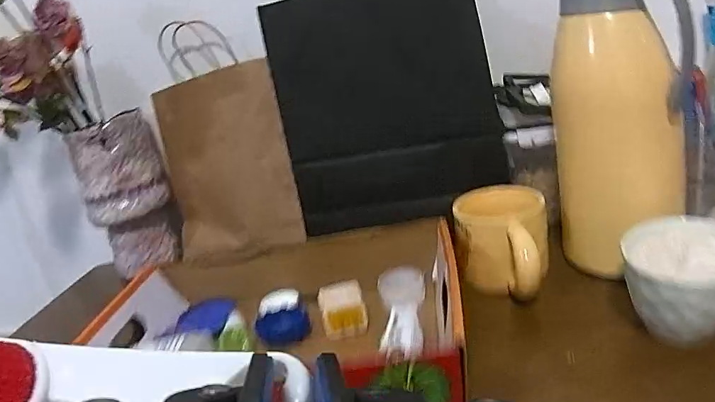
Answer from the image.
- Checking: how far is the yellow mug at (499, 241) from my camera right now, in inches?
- 18.1 in.
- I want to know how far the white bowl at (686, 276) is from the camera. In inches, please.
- 12.0 in.
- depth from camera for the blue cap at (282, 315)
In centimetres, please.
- 50.5 cm.
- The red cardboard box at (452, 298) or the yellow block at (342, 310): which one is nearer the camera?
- The red cardboard box.
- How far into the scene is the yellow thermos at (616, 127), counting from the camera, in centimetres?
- 39.0 cm.
